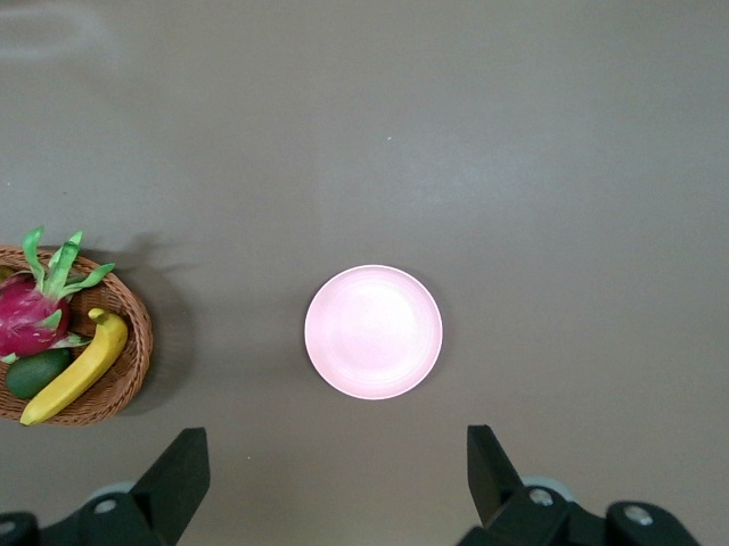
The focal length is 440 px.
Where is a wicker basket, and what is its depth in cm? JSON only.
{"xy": [120, 383], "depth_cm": 63.5}
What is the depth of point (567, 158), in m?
0.62
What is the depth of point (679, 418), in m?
0.65
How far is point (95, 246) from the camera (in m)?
0.65
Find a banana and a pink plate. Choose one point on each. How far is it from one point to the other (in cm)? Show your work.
Banana: pixel (107, 344), depth ≈ 60.5 cm
Pink plate: pixel (373, 330), depth ≈ 64.3 cm
Gap in the image plane ≈ 36.8 cm
Depth gap = 64.3 - 60.5 = 3.8 cm
Distance = √(gap in the image plane² + depth gap²) = √(36.8² + 3.8²) = 37.0 cm
